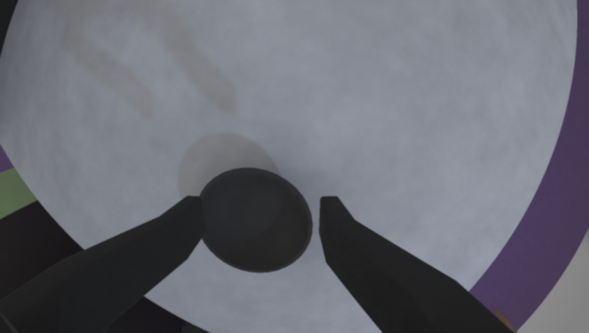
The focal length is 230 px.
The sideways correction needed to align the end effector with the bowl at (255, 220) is 14mm left.
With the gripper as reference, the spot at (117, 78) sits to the left.
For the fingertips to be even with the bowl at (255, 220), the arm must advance 71mm.
